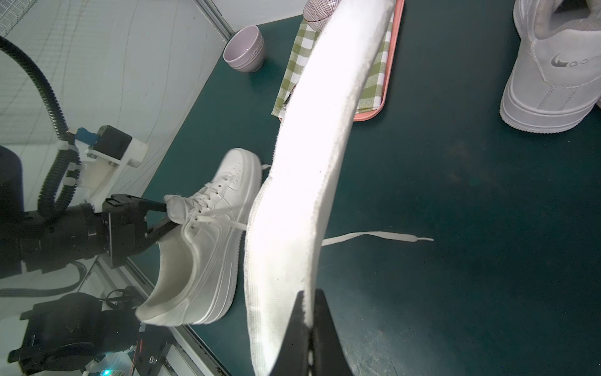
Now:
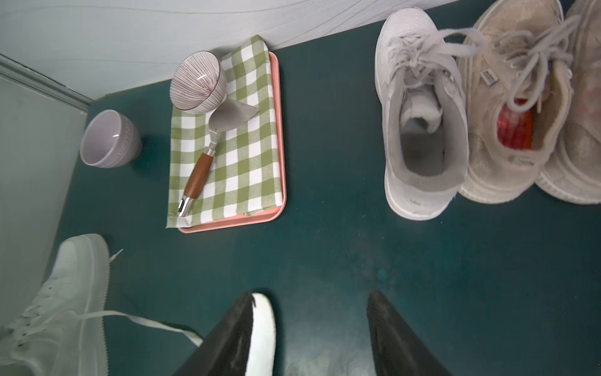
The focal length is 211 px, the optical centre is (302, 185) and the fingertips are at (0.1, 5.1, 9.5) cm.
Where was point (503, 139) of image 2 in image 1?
out of view
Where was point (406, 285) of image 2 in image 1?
[504, 195]
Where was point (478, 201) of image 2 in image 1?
out of view
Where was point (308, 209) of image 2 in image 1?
[404, 117]
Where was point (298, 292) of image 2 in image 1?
[375, 182]
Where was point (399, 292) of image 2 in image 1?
[491, 199]
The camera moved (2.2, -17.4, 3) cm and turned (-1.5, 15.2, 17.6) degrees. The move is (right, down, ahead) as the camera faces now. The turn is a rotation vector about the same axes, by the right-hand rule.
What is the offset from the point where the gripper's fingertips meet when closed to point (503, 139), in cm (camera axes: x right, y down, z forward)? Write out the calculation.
Match in image 1: out of view, so can't triangulate
Depth ≈ 21.1 cm
Right of the camera ≈ 20.1 cm
Down from the camera ≈ -4.2 cm
From the fingertips = (right, down, depth) - fingertips = (20.1, -4.2, 21.1) - (0.1, 5.1, 9.5) = (20.0, -9.3, 11.6) cm
Would the fingertips close on that exact spot? no
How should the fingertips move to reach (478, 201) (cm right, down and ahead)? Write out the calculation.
Match in image 1: out of view, so can't triangulate
Depth ≈ 25.1 cm
Right of the camera = (x - centre x) · depth / focal length = (478 - 302) · 25.1 / 211 = 20.9 cm
Down from the camera = (y - centre y) · depth / focal length = (201 - 185) · 25.1 / 211 = 1.9 cm
From the fingertips = (right, down, depth) - fingertips = (20.9, 1.9, 25.1) - (0.1, 5.1, 9.5) = (20.8, -3.2, 15.6) cm
Would the fingertips close on that exact spot? no
